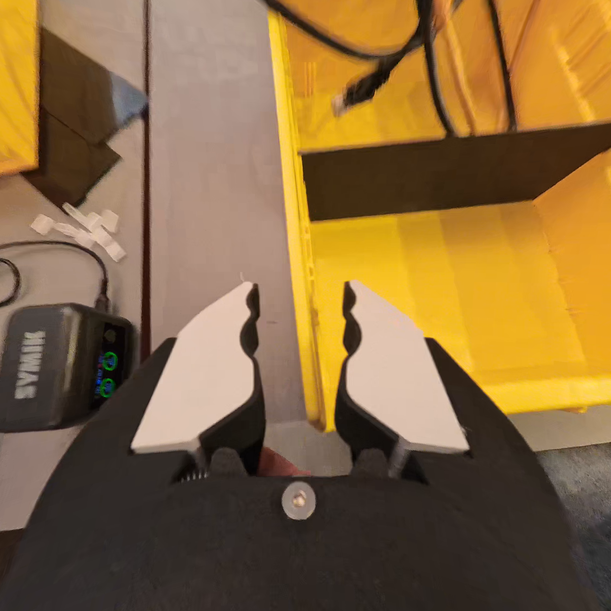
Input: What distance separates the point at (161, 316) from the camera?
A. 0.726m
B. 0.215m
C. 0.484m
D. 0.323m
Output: B
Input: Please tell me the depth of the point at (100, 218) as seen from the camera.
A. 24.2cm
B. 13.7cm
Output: A
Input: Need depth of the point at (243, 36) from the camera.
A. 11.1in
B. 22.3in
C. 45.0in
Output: A
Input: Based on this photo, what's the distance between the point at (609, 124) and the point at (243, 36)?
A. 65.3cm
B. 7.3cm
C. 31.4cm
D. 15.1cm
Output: C
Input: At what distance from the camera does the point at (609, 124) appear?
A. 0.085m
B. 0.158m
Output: B
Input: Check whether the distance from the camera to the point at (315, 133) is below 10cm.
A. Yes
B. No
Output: B
